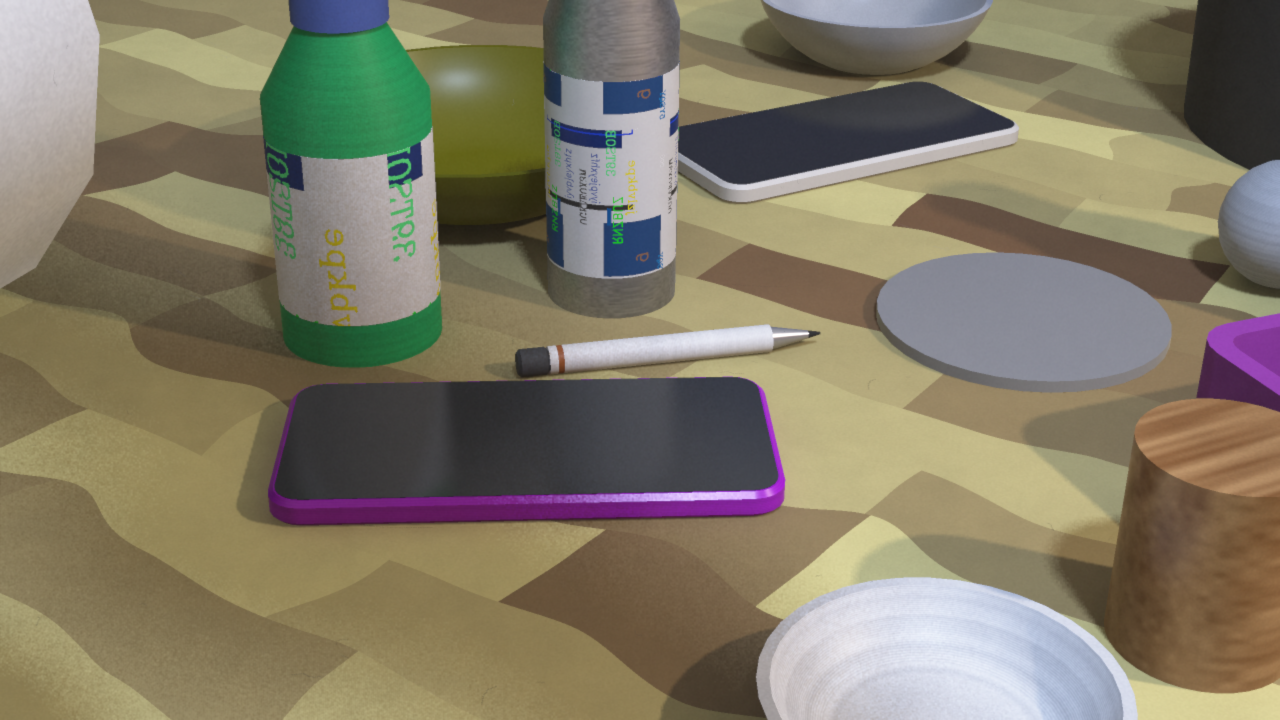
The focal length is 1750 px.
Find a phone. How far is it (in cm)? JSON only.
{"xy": [526, 451], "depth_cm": 49.9}
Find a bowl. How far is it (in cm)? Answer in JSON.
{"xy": [876, 42], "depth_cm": 78.7}
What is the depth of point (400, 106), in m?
0.53
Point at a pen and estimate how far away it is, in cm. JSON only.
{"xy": [655, 349], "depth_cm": 55.8}
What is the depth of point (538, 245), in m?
0.65
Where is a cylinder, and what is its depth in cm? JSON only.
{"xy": [1200, 548], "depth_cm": 40.2}
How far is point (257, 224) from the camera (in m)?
0.66
